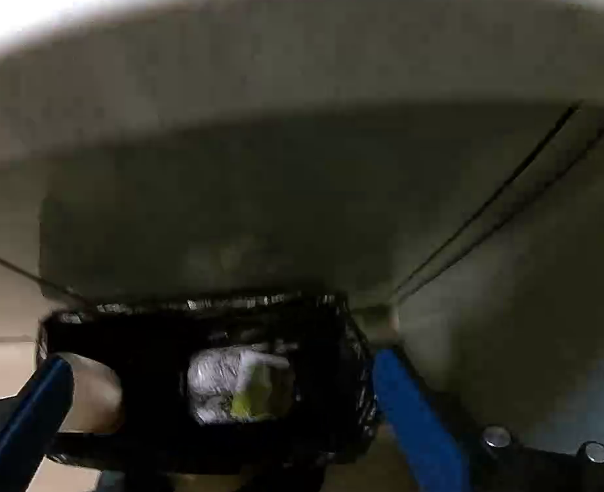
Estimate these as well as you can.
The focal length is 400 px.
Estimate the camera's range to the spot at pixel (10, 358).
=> Roughly 63.7 cm.
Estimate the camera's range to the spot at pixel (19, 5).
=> Roughly 7.1 cm.
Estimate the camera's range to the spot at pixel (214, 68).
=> Roughly 9.8 cm.
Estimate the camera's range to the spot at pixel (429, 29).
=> Roughly 9.4 cm.
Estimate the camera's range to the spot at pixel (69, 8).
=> Roughly 6.9 cm.
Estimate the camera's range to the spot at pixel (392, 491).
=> Roughly 64.2 cm.
